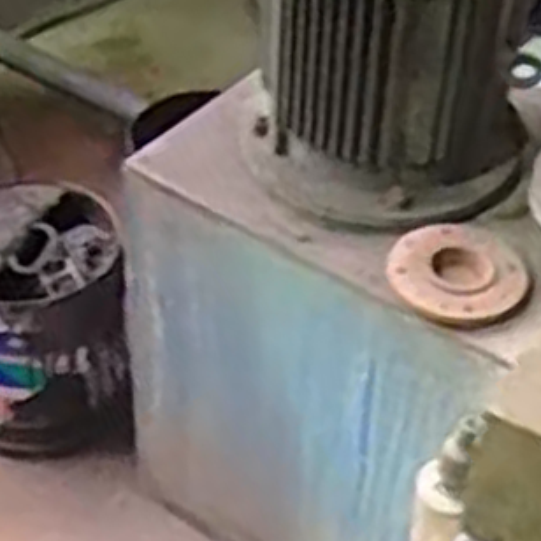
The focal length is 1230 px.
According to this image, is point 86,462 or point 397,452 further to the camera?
point 86,462

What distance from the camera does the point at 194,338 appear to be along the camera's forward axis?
1456mm

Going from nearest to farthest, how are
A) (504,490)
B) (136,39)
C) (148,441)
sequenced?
(504,490), (148,441), (136,39)

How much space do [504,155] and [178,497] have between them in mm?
711

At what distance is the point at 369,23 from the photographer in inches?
42.38

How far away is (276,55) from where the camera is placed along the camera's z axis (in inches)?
47.02

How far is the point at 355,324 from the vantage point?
1.253 meters

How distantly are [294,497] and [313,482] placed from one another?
5.8 centimetres

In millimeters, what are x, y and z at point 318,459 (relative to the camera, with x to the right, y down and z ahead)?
(57, 223, 1452)

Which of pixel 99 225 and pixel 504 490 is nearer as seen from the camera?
pixel 504 490

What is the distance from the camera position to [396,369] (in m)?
1.254

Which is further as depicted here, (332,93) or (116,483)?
(116,483)

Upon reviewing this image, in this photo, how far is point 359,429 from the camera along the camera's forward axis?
1.358 metres

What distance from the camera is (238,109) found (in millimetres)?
1308

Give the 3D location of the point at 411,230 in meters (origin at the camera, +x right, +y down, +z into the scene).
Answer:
(0.139, -0.039, 1.213)

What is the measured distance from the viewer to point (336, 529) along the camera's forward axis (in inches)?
59.69

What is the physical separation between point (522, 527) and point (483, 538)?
0.030 meters

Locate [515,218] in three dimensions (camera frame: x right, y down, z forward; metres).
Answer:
(0.253, -0.054, 1.274)

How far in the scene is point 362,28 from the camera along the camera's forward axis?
109.6 centimetres

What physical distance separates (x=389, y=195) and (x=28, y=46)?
1534 millimetres

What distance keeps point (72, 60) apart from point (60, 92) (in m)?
0.109

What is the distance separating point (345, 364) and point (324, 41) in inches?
13.69

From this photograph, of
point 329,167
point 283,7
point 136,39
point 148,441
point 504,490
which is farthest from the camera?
point 136,39
